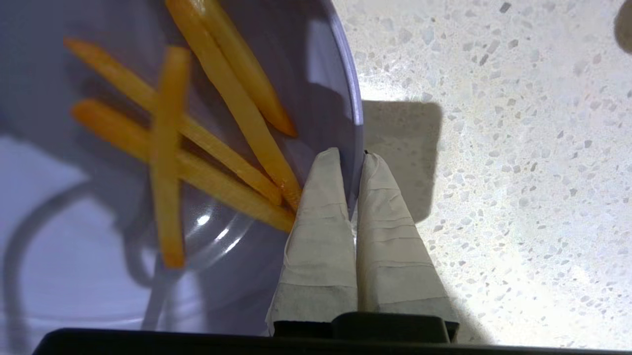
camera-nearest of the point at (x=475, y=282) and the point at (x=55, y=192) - The point at (x=55, y=192)
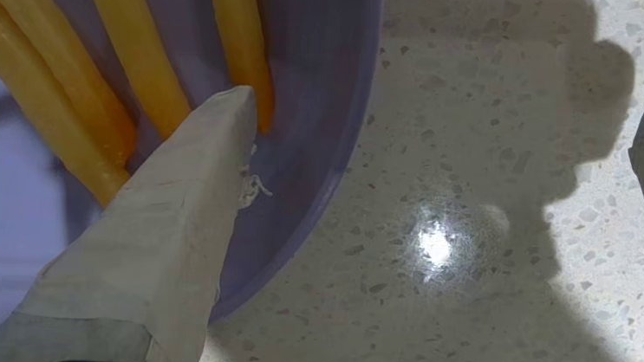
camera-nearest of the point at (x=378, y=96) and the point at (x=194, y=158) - The point at (x=194, y=158)
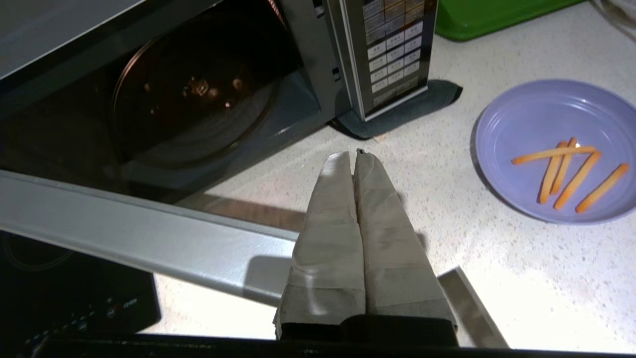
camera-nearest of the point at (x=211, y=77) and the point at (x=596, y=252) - The point at (x=596, y=252)
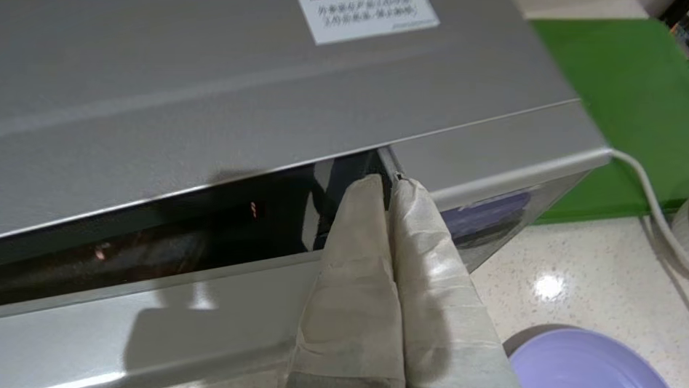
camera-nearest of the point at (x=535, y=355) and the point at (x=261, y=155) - The point at (x=261, y=155)
